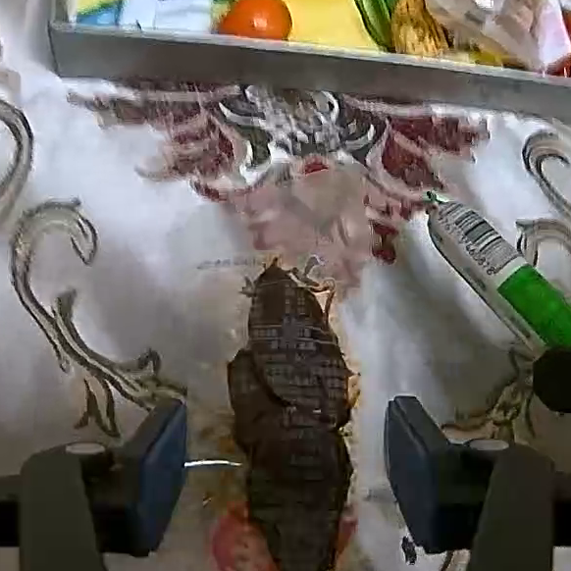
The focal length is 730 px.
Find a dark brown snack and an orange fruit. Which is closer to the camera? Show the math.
Dark brown snack: at (291, 403), depth ≈ 15.4 cm
Orange fruit: at (257, 16), depth ≈ 27.7 cm
Compare the depths: 15.4 < 27.7
Answer: dark brown snack
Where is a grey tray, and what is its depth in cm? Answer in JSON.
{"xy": [380, 75], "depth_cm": 28.6}
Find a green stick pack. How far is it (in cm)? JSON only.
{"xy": [517, 281], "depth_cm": 20.6}
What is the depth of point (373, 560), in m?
0.177
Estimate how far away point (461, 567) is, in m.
0.174
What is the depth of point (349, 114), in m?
0.287
